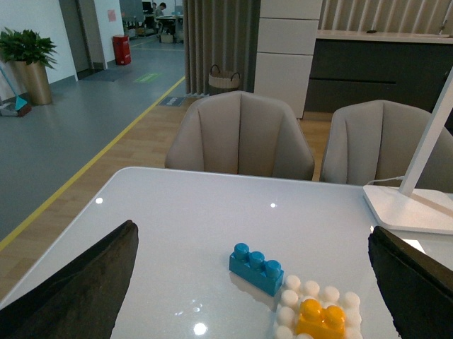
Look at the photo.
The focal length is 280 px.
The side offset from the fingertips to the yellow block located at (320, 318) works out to 124 mm to the right.
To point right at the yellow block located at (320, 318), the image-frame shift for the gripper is down.
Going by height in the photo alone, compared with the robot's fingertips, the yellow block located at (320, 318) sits lower.
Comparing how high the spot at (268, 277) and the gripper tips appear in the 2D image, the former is lower.
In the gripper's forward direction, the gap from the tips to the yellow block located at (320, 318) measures 159 mm.
